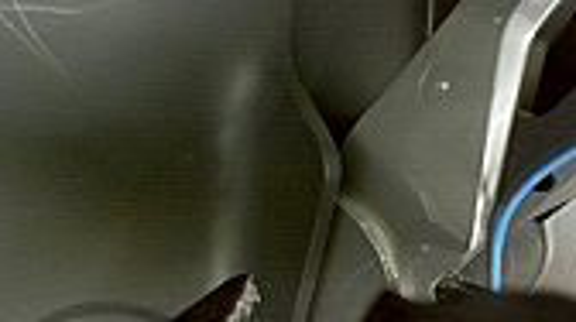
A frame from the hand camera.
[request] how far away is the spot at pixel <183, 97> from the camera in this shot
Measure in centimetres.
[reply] roughly 14.0 centimetres
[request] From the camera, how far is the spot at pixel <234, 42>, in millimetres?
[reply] roughly 147 millimetres
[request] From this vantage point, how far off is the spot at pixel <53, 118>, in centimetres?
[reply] roughly 11.4 centimetres
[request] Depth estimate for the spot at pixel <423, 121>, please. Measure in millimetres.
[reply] roughly 131 millimetres
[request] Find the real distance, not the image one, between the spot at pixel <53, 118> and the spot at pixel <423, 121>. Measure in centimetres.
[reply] roughly 14.7 centimetres
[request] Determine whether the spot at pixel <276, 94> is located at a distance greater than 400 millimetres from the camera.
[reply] no
